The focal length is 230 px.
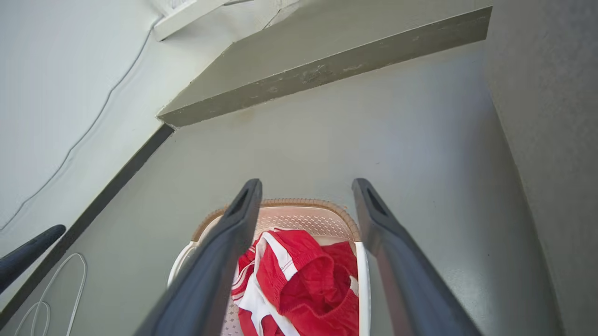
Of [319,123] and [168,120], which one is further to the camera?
[168,120]

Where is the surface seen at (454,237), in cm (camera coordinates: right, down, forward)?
(22.7, 10.3, 33.0)

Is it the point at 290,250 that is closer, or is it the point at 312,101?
the point at 290,250

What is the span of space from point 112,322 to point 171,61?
75.7cm

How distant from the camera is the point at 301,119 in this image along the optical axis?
57.8 cm

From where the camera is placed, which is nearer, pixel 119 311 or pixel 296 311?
pixel 296 311

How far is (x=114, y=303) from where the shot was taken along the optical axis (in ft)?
1.939

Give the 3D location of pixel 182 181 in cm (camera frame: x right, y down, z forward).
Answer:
(-34.8, 4.5, 68.5)

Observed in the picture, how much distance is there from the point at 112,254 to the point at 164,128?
0.441 m

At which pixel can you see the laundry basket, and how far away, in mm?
[303,217], 349 mm

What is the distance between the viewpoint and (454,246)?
1.065ft

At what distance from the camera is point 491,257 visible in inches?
11.84

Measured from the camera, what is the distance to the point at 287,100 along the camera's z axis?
0.634 m

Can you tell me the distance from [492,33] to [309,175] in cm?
36.1

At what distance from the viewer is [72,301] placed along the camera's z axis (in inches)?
26.87

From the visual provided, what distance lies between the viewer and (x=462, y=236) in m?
0.327

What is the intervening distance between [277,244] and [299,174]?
0.210 metres

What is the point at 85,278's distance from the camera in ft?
2.299

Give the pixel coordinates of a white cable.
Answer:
(46,289)
